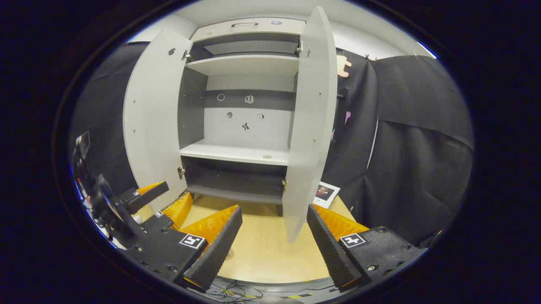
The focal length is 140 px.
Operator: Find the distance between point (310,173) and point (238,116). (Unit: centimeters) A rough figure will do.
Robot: 23
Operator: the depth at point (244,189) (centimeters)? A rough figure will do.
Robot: 27
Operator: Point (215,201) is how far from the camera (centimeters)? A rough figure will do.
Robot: 29
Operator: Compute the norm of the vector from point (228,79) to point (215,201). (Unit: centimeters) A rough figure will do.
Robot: 33
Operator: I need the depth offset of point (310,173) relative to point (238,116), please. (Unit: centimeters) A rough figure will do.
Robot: -17
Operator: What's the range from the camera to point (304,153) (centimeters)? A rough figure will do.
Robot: 14
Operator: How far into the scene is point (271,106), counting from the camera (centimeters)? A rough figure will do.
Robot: 28
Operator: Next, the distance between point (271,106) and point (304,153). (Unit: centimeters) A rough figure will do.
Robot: 19
